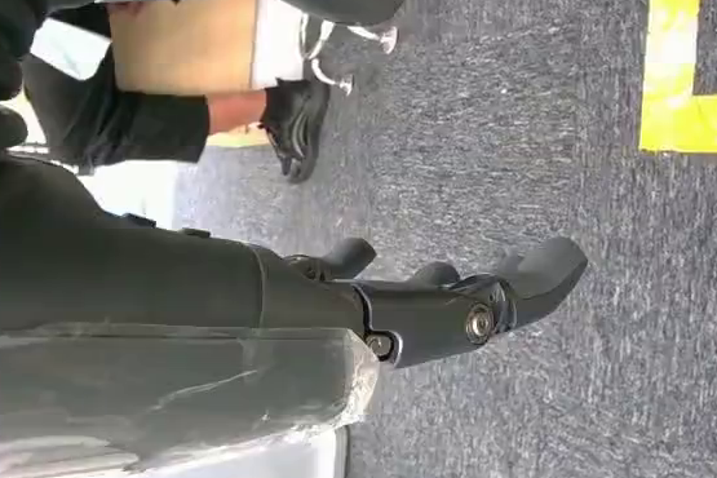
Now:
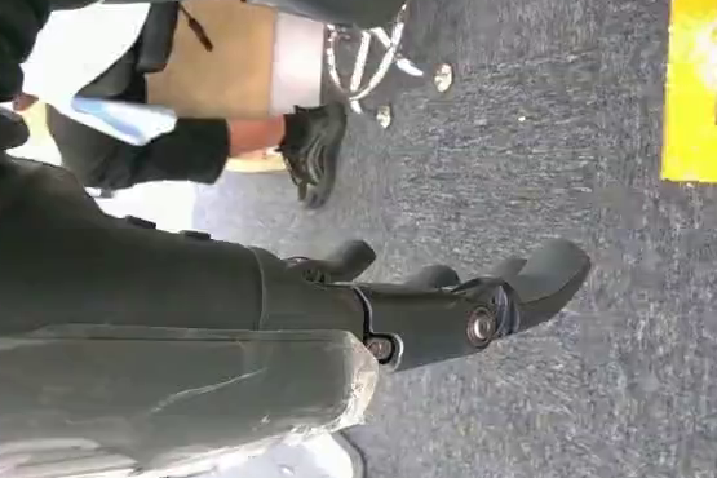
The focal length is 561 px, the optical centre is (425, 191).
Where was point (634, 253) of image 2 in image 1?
[612, 222]
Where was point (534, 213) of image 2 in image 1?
[515, 184]
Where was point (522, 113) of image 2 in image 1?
[504, 85]
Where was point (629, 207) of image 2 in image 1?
[607, 176]
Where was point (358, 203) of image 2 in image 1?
[341, 177]
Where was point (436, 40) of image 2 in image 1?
[418, 13]
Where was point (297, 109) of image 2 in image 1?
[279, 81]
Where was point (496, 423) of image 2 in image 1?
[477, 388]
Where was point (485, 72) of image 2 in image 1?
[468, 45]
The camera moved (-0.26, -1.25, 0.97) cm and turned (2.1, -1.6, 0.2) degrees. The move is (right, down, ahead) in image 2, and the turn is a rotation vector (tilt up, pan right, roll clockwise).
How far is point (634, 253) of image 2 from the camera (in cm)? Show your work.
In image 1: (612, 222)
Lens distortion: small
Without the rotation = (612, 222) rotated by (-2.1, 1.6, -0.2) degrees = (630, 242)
Shift in y = 242 − 253 = -11 px
Pixels from centre = 242 − 191 = 51 px
Depth = (focal length × move down − pixels from centre × move ahead) ÷ shift = (561 × (-1.25) − 51 × 0.97) ÷ (-11) = (-701.25 − 49.47) ÷ (-11) = -750.72 ÷ (-11) = 68.2 cm
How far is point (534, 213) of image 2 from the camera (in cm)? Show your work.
In image 1: (515, 184)
Lens distortion: small
Without the rotation = (515, 184) rotated by (-2.1, 1.6, -0.2) degrees = (531, 204)
Shift in y = 204 − 213 = -9 px, too small to triangulate
Depth ≈ 83.1 cm
